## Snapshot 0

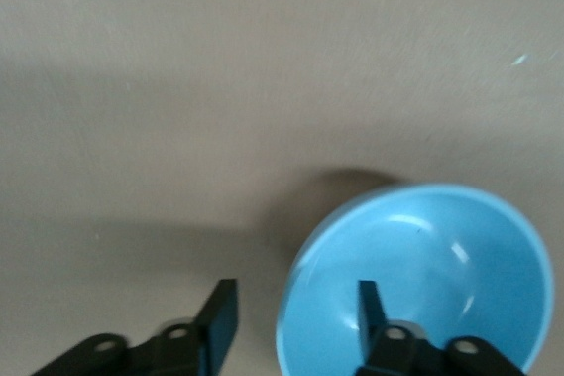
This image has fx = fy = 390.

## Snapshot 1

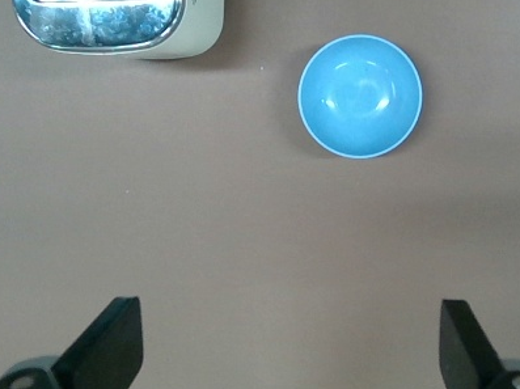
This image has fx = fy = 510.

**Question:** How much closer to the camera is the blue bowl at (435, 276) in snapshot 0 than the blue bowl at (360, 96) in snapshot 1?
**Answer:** 15.1in.

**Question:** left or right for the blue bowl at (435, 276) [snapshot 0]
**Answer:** Right.

